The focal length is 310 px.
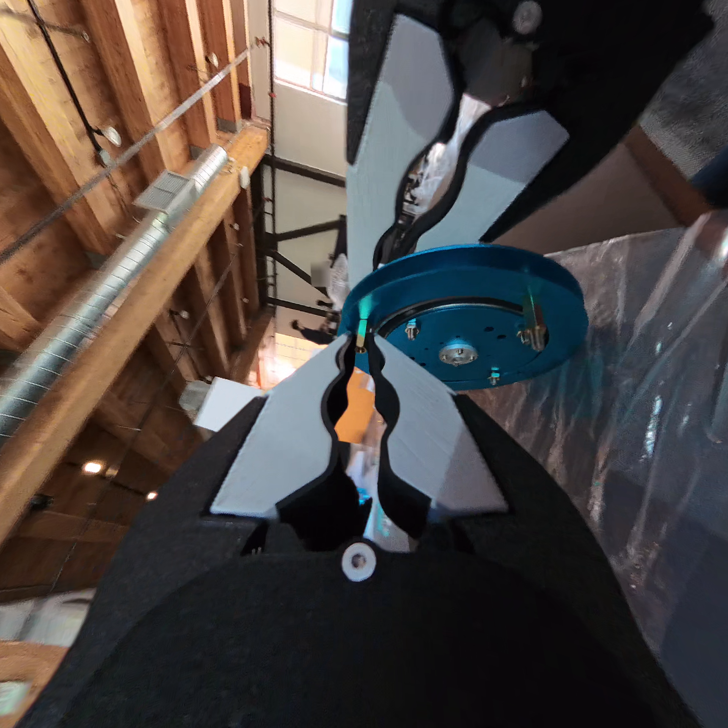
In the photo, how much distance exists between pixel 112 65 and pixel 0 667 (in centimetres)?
459.9

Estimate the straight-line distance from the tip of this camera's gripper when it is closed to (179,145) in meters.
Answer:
5.542

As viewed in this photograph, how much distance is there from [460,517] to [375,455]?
1.531ft

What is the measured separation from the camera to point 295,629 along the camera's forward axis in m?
0.044

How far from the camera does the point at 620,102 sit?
0.294ft

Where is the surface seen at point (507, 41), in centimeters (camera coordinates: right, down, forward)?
(4.2, -9.4, 8.9)

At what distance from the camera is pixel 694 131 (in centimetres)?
85.7

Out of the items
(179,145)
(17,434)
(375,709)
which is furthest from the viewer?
(179,145)

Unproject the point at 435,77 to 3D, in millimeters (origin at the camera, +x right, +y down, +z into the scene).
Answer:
(22, -87, 93)

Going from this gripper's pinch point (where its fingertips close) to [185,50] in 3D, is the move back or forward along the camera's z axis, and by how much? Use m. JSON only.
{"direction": "forward", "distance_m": 3.404}

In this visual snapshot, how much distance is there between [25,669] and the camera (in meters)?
1.745

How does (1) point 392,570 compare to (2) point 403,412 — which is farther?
(2) point 403,412

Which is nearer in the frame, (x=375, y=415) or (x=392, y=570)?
(x=392, y=570)

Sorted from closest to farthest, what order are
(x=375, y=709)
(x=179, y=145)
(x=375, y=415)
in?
(x=375, y=709) < (x=375, y=415) < (x=179, y=145)

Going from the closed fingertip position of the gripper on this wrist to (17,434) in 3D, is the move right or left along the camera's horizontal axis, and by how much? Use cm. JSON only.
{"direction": "left", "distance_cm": 261.0}

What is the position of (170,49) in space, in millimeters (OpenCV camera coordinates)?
(-2258, -3673, 3563)

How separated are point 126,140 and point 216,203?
105.4cm

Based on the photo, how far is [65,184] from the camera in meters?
2.523

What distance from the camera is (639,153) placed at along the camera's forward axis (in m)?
0.149

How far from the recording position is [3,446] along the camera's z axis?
224.7 centimetres

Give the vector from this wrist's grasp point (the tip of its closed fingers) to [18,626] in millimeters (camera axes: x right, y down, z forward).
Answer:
(-3217, 2452, 2687)

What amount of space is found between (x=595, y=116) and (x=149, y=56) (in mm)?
5168

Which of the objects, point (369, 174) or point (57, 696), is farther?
point (369, 174)

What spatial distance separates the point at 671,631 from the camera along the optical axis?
9.7 cm

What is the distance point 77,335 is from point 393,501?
10.745 ft

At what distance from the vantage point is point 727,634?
8.5cm

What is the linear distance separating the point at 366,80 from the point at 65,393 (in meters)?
3.465
